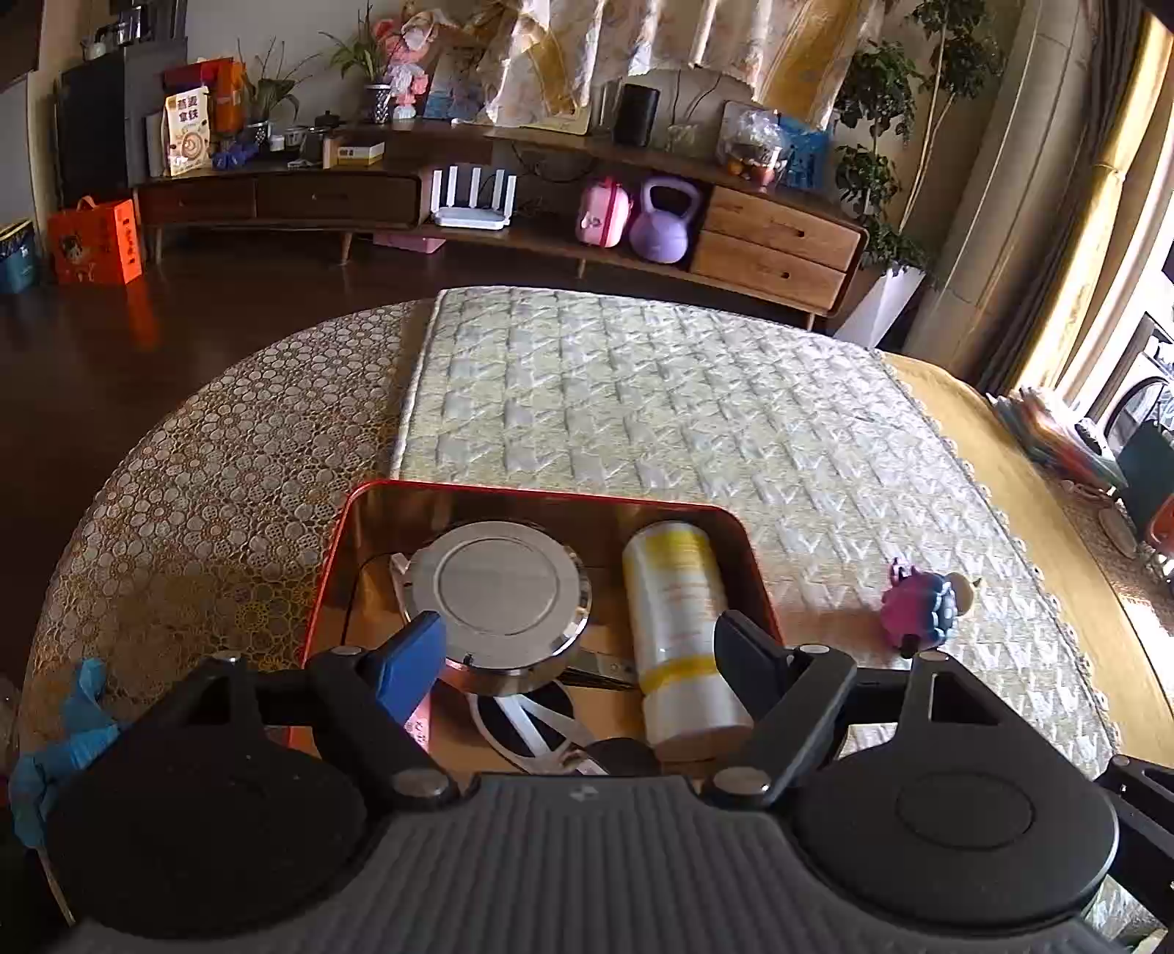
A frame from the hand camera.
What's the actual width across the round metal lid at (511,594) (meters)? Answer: 0.072 m.
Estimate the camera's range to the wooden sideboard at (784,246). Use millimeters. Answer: 1455 mm.
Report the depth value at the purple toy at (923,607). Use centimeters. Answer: 25.9 cm.
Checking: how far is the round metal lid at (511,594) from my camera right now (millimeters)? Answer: 210 mm.
